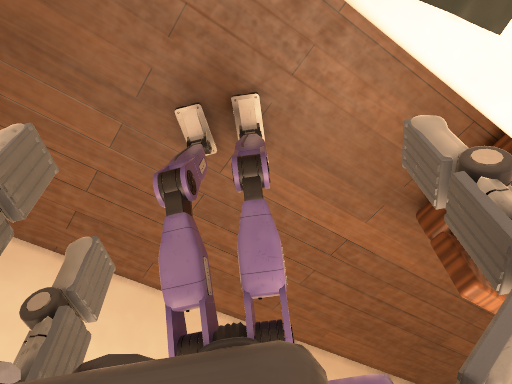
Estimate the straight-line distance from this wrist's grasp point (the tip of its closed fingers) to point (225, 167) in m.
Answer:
1.408

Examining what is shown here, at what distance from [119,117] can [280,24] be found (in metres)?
0.645

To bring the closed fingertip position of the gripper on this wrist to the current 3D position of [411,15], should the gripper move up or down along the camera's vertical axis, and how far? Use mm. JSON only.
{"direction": "up", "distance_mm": 238}

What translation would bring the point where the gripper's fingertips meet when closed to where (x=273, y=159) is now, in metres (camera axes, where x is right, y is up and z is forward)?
(0.076, 0.121, 1.391)

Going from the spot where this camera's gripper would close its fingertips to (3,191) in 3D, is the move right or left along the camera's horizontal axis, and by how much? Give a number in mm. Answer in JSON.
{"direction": "left", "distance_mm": 68}

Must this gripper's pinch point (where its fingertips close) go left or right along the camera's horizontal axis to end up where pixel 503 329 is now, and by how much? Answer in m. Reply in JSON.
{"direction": "right", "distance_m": 0.055}

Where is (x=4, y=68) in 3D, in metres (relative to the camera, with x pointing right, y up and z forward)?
(-0.820, 0.403, 1.280)

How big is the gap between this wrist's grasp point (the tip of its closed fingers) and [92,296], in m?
0.075

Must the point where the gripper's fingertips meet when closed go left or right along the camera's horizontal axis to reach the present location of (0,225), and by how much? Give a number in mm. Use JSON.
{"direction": "left", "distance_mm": 66}

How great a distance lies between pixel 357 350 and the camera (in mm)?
2391

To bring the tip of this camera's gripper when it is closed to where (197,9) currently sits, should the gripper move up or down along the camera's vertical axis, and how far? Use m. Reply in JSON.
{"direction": "up", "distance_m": 0.554}

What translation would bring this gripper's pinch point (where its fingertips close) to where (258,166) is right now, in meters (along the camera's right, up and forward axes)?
(0.014, 0.056, 0.812)

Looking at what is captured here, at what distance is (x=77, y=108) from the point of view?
4.512 feet

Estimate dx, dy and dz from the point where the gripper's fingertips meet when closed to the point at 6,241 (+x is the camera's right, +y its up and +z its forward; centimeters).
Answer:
(-6.5, -2.2, -4.0)

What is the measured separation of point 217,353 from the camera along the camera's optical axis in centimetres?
2.6

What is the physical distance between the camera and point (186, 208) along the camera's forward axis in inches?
39.08

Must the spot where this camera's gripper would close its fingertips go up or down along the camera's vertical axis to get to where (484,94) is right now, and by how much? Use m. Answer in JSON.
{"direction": "up", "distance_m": 0.148}

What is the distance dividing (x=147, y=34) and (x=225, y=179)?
1.993 ft

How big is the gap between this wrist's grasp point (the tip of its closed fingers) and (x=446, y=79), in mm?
575

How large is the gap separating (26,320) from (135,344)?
172.2 centimetres
